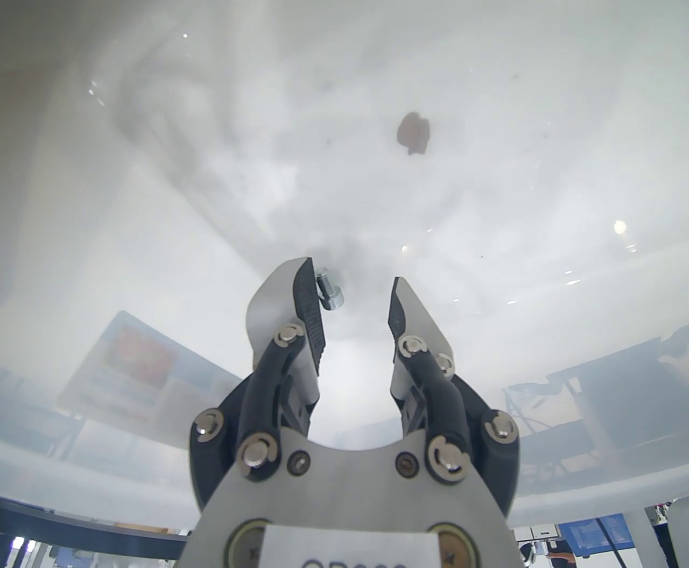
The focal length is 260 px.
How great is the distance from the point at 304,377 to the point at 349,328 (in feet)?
0.28

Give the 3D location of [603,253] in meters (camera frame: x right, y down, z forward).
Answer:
(0.136, -0.017, 0.128)

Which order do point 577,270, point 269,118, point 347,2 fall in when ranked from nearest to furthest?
point 347,2 → point 269,118 → point 577,270

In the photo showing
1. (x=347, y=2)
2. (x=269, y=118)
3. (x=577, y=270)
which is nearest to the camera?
(x=347, y=2)

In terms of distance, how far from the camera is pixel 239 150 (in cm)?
9.4

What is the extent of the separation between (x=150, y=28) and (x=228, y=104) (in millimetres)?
29

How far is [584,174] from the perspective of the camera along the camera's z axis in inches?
3.92

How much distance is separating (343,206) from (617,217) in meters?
0.13

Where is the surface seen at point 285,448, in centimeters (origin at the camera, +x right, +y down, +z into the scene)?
(-1.5, 4.1, 6.4)

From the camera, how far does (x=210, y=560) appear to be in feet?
0.15

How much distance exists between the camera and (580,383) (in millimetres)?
227

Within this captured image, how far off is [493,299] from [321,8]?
15.5 cm

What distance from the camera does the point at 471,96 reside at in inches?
3.24

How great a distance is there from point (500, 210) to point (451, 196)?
25 millimetres

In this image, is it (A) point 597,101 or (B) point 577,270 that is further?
(B) point 577,270

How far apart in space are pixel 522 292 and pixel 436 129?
0.365 ft

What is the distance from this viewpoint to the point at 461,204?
0.11 meters

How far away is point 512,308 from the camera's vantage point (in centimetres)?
16.0

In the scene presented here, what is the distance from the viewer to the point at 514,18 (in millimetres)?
67

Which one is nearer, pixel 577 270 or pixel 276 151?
pixel 276 151

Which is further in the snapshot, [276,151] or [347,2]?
[276,151]

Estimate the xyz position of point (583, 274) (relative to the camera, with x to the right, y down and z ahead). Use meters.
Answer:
(0.135, -0.006, 0.139)

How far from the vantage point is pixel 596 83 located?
7.7cm
